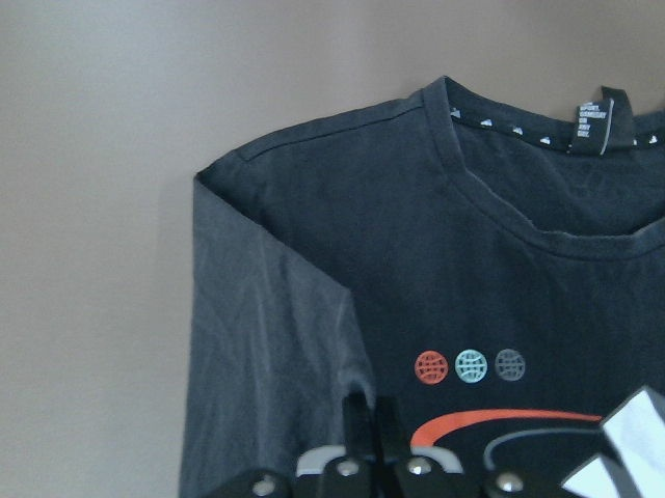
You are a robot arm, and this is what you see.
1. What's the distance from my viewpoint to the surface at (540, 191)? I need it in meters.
0.308 m.
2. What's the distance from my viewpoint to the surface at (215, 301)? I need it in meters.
0.271 m.
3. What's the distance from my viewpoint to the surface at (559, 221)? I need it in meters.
0.302 m.
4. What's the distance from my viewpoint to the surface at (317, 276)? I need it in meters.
0.243 m.
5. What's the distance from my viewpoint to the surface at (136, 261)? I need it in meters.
0.278 m.
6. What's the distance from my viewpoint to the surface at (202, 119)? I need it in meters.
0.312 m.
